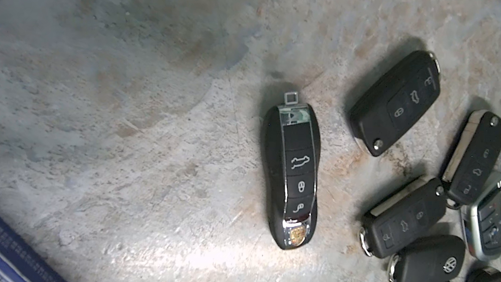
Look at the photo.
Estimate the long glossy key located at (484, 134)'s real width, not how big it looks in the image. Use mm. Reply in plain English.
The estimated width of the long glossy key located at (484, 134) is 31 millimetres.
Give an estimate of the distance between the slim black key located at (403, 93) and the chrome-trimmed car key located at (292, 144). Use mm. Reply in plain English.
The actual distance between the slim black key located at (403, 93) and the chrome-trimmed car key located at (292, 144) is close to 72 millimetres.
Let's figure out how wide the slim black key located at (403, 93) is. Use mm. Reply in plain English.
The width of the slim black key located at (403, 93) is 33 millimetres.
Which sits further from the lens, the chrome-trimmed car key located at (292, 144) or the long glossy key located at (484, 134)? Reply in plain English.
Of the long glossy key located at (484, 134) and the chrome-trimmed car key located at (292, 144), the more distant from the viewpoint is the long glossy key.
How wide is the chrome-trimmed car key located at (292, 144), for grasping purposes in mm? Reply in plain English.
The breadth of the chrome-trimmed car key located at (292, 144) is about 27 millimetres.
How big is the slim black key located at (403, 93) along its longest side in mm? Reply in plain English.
The estimate for the length of the slim black key located at (403, 93) is 65 millimetres.
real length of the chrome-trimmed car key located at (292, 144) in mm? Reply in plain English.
The maximum extent of the chrome-trimmed car key located at (292, 144) is roughly 81 millimetres.
